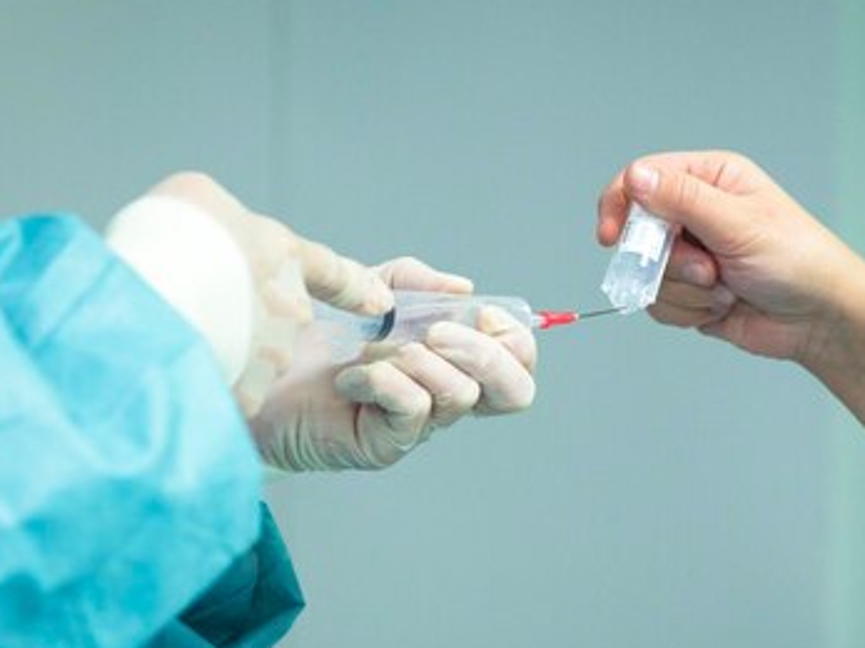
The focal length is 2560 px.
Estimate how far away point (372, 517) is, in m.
1.53
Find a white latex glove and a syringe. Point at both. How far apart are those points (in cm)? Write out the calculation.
White latex glove: pixel (395, 387), depth: about 117.9 cm
Syringe: pixel (432, 315), depth: about 122.5 cm
Offset across the image: about 3.7 cm
Depth offset = 122.5 - 117.9 = 4.6 cm
Total distance = sqrt(offset across the image^2 + depth offset^2) = sqrt(3.7^2 + 4.6^2) = 5.9 cm
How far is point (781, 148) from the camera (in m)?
1.46
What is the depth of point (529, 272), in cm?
151.3
